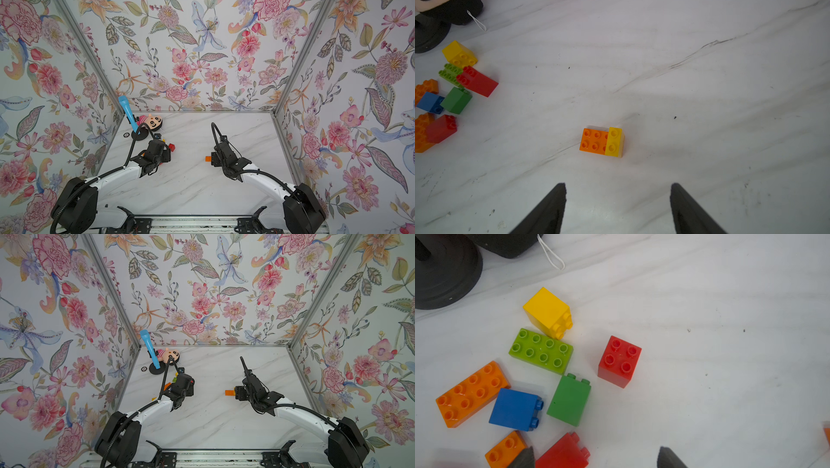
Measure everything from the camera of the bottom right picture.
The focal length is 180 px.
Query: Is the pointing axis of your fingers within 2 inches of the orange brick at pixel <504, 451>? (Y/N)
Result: N.
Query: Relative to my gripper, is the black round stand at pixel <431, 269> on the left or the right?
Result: I'd say left.
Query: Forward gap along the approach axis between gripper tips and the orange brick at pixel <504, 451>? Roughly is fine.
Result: About 0.05 meters, forward only.
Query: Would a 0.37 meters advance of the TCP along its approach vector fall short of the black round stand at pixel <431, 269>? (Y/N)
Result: N.
